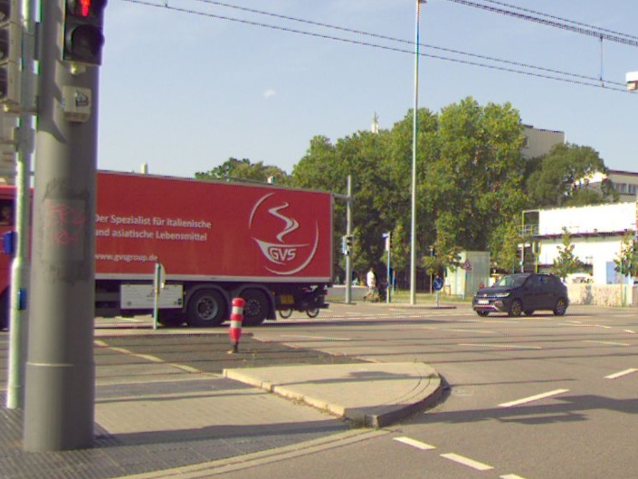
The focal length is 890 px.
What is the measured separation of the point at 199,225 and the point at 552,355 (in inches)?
495

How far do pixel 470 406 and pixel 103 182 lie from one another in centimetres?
1552

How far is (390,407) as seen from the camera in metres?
7.93

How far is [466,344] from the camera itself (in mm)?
14778

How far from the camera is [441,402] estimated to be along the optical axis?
27.8ft

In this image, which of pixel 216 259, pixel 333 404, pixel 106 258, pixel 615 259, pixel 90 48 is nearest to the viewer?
pixel 90 48

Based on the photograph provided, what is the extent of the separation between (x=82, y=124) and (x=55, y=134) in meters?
0.21

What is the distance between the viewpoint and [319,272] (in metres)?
25.5

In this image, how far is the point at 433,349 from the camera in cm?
1395

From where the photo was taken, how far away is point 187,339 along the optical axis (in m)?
15.3

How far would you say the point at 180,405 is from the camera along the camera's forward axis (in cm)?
828

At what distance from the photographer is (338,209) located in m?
25.9

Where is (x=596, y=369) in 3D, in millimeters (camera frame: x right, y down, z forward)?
(3497, 1576, 10864)

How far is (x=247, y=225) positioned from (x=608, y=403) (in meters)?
16.7

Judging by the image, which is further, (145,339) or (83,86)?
(145,339)

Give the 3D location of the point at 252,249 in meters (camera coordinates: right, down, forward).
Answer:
(-1.73, 0.25, 24.33)

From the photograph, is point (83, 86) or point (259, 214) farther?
point (259, 214)

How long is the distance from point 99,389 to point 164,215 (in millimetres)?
14321

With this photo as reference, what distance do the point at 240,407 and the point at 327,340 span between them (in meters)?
7.13

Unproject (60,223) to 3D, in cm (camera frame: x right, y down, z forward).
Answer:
(-184, -11, 671)

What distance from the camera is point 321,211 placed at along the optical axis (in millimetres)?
25641

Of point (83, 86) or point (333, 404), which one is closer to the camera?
point (83, 86)

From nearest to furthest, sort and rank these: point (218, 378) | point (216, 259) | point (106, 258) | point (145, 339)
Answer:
point (218, 378) → point (145, 339) → point (106, 258) → point (216, 259)
